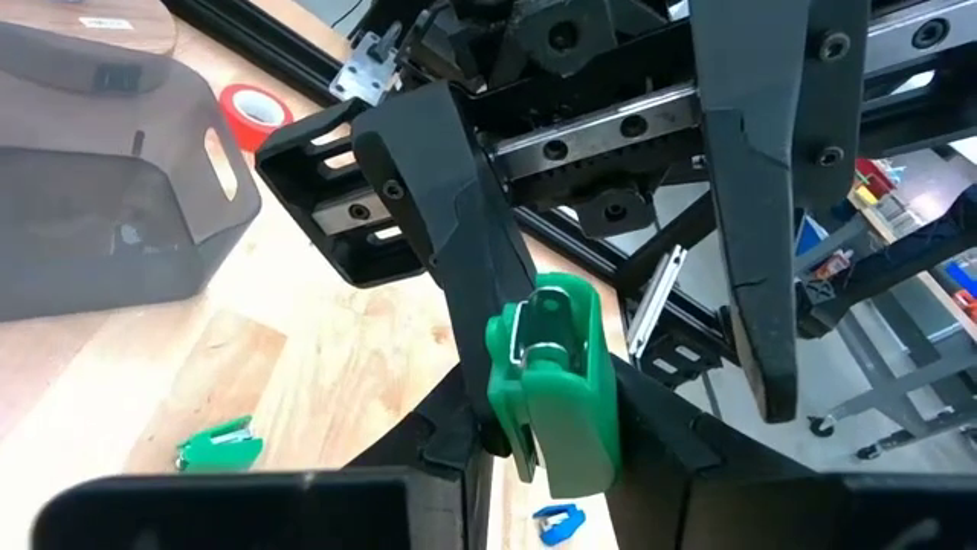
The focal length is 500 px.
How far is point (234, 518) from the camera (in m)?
0.037
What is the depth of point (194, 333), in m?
0.304
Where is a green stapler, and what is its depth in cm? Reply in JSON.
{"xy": [553, 390], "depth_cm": 7.2}
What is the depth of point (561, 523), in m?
0.373
